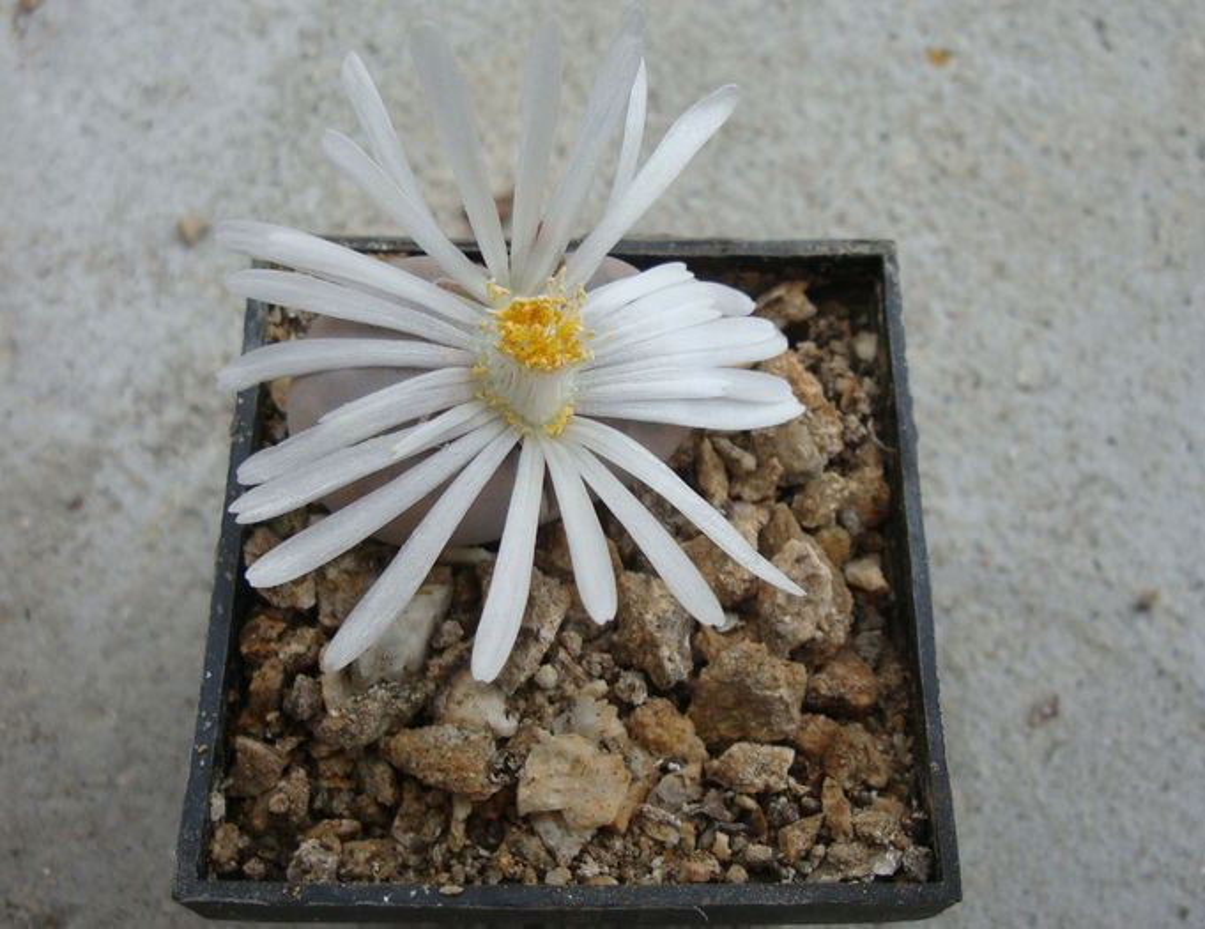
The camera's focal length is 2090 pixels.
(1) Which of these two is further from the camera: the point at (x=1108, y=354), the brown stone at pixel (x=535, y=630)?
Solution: Of the point at (x=1108, y=354) and the brown stone at pixel (x=535, y=630), the more remote from the camera is the point at (x=1108, y=354).
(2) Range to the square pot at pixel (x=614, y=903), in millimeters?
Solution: The square pot at pixel (x=614, y=903) sits 167 mm from the camera.
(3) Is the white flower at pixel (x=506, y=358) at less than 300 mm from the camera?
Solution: Yes
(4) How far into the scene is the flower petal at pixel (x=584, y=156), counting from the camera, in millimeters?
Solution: From the lens, the flower petal at pixel (x=584, y=156) is about 162 mm away.
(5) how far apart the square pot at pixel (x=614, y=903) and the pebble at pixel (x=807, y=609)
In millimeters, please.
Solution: The vector from the square pot at pixel (x=614, y=903) to the pebble at pixel (x=807, y=609) has a length of 30 mm.
